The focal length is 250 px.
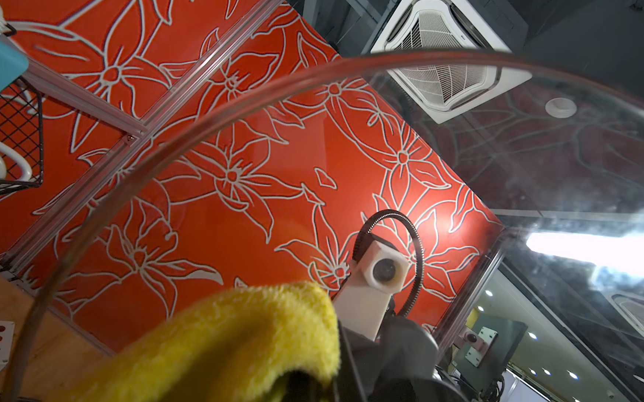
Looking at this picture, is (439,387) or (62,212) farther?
(62,212)

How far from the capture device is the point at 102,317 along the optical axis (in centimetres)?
64.0

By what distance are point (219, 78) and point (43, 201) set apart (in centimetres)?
48.7

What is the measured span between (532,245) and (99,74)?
1.096m

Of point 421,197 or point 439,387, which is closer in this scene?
point 439,387

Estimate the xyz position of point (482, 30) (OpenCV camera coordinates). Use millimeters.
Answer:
(995, -992, 1496)

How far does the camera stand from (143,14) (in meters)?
0.433

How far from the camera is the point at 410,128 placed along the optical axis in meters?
0.788

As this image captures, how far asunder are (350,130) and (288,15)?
0.373 meters

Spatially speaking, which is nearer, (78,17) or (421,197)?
(78,17)

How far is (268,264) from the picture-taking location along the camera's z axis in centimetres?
71.5

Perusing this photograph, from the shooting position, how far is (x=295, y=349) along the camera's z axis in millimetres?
75

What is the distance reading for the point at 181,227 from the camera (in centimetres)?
67.5

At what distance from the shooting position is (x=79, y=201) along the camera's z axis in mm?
613

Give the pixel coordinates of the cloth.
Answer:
(233,344)

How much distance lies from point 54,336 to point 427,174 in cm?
98.0

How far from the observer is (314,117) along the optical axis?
735 mm

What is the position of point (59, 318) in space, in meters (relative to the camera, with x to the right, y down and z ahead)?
(-0.575, 0.240, 0.557)
